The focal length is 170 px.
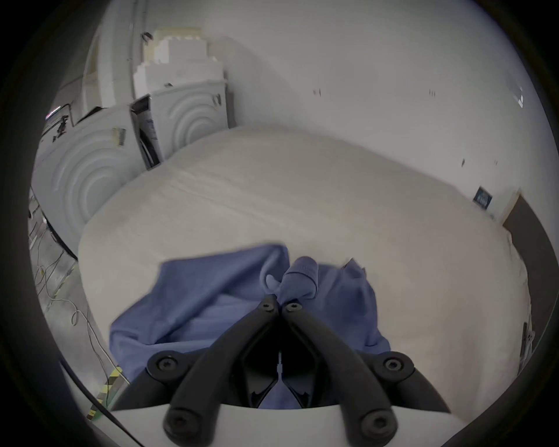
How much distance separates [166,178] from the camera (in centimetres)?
47.3

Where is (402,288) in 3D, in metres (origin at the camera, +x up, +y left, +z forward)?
(-0.125, -0.235, 0.244)

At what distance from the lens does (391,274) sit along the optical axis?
266 mm

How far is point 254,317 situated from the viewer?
7.8 centimetres

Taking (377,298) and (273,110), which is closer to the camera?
(377,298)

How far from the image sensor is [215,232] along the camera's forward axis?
0.319 meters

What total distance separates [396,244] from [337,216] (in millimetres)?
158

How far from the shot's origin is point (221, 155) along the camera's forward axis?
593 mm

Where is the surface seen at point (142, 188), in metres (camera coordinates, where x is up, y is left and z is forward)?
(0.120, 0.470, 0.434)

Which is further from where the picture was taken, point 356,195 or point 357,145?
point 357,145

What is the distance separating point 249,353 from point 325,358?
0.104 feet

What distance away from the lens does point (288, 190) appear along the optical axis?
1.416 ft

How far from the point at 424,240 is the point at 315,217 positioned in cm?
31.5

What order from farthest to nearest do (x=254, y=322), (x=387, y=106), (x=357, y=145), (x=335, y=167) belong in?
(x=357, y=145) → (x=387, y=106) → (x=335, y=167) → (x=254, y=322)

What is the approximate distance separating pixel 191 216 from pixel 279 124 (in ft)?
3.124

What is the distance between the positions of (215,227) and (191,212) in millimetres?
87

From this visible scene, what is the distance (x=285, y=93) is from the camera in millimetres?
841

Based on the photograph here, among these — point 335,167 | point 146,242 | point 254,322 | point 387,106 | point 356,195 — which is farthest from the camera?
point 387,106

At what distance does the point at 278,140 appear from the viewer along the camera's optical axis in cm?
73.9

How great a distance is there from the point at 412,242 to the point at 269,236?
35.5 centimetres

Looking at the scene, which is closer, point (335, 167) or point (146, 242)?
point (146, 242)

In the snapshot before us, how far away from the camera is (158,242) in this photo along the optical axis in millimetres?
291

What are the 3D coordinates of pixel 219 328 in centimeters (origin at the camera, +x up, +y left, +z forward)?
(-13.9, 8.0, 18.1)
